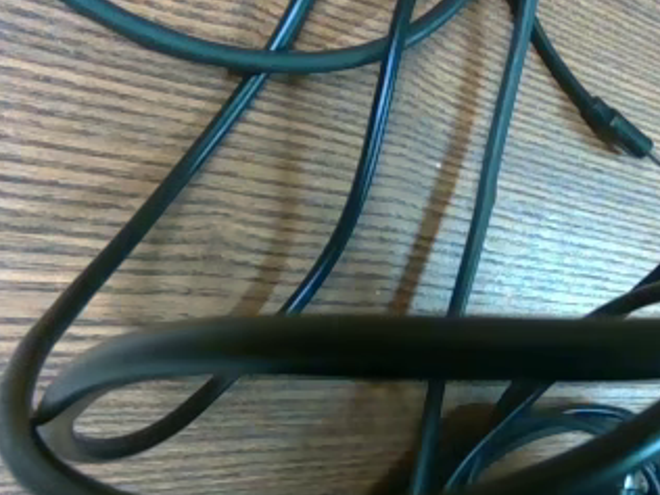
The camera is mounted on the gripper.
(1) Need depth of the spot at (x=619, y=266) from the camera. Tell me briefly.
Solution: The camera is 18.9 cm from the spot at (x=619, y=266).
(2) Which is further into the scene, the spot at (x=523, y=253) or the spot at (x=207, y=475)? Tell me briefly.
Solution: That's the spot at (x=523, y=253).
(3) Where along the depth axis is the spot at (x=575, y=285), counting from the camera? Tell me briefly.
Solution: 18.2 cm or so.
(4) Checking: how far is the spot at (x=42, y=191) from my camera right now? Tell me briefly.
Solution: Maybe 12.5 cm.
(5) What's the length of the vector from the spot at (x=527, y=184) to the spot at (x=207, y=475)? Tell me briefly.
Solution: Straight line: 10.2 cm.
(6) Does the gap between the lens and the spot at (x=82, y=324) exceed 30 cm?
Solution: nope
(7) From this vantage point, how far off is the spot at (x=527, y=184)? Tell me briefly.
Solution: Approximately 17.0 cm.
